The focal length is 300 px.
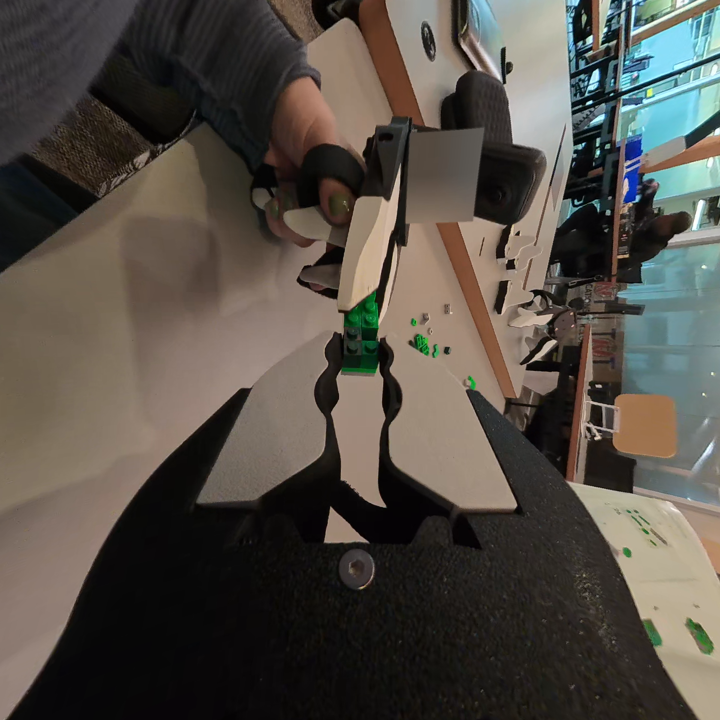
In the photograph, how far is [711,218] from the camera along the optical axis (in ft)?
14.524

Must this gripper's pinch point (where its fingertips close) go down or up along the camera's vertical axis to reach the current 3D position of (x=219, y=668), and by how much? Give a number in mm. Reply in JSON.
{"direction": "down", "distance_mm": 50}

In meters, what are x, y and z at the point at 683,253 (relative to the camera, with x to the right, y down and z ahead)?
(4.570, -1.502, 4.268)

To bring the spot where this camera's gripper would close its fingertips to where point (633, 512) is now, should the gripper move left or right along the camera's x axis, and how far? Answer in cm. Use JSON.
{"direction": "right", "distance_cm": 39.4}

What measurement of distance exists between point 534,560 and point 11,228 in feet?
1.082

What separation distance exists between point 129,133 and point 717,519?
462.4 cm

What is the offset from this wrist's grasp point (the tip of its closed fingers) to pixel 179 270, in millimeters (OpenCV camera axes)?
(-115, -47, 48)

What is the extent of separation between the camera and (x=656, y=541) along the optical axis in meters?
0.401

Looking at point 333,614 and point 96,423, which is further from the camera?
point 96,423

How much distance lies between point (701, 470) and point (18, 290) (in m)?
4.510

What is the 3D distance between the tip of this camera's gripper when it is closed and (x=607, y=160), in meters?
4.036

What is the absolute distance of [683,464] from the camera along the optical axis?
116.52 inches

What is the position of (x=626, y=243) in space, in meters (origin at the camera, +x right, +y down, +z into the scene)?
(2.265, -0.987, 2.568)

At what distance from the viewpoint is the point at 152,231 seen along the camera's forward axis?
0.589 ft

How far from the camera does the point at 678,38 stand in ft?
13.415

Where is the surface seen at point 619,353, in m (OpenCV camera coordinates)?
(3.371, -0.085, 3.921)

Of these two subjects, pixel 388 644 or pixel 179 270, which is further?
pixel 179 270

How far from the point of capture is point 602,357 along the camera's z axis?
4.005m

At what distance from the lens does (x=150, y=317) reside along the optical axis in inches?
7.11

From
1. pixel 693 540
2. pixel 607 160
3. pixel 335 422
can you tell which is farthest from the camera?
pixel 607 160

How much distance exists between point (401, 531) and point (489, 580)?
7.7 centimetres

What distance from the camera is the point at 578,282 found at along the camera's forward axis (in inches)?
125.94

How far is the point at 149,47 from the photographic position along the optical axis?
0.161 meters

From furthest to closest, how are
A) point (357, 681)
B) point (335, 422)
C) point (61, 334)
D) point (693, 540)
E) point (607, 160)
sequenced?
point (607, 160) > point (693, 540) > point (335, 422) > point (61, 334) > point (357, 681)

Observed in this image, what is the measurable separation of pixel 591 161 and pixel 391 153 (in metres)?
4.613

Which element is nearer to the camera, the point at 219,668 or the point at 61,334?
the point at 219,668

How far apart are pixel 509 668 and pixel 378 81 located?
0.449 meters
